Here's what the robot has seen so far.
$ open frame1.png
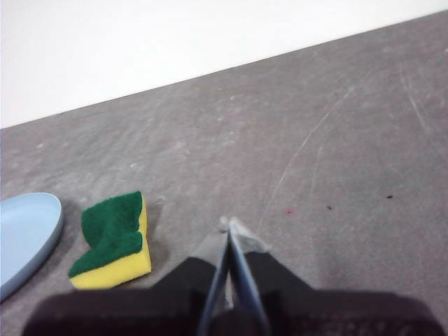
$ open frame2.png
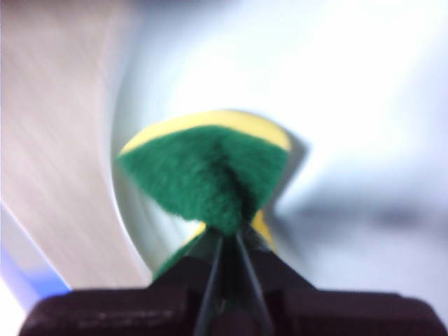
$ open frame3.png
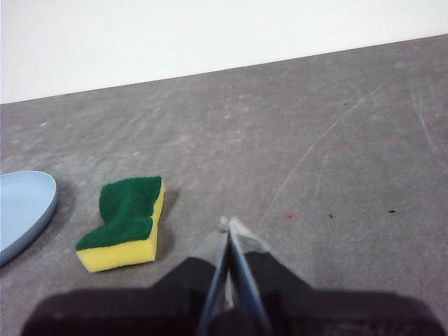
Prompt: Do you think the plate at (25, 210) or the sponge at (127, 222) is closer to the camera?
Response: The sponge.

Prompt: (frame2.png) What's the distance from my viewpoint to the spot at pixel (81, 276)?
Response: 26.1 cm.

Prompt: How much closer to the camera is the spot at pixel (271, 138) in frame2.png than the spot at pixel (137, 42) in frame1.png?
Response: 56.1 cm.

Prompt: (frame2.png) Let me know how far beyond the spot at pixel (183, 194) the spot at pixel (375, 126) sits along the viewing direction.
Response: 2.6 cm.

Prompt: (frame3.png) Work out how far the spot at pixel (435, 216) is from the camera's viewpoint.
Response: 27.4 cm.

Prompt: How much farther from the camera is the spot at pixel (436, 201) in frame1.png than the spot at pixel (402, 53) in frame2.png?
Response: 10.0 cm.

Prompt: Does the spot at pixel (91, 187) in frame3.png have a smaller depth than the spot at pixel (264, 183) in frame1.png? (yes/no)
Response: No.

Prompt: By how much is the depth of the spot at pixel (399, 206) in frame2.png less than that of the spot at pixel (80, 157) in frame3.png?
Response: 32.0 cm.

